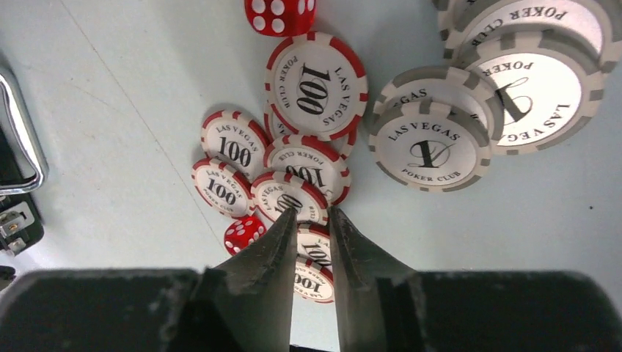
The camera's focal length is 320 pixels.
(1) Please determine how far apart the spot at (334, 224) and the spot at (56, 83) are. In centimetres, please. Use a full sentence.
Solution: The spot at (334, 224) and the spot at (56, 83) are 18.4 centimeters apart.
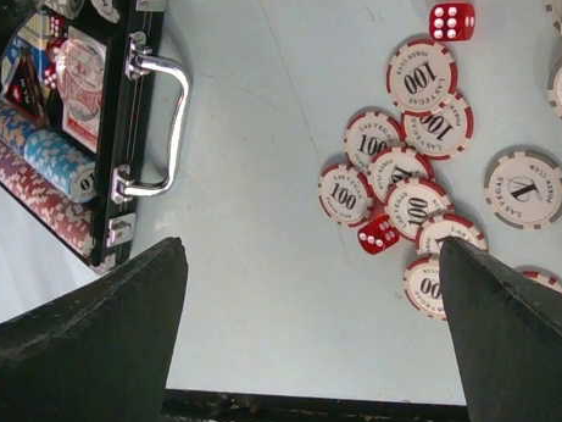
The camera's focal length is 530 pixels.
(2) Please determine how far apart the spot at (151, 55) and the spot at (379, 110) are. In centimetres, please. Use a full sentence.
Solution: The spot at (151, 55) and the spot at (379, 110) are 17.1 centimeters apart.
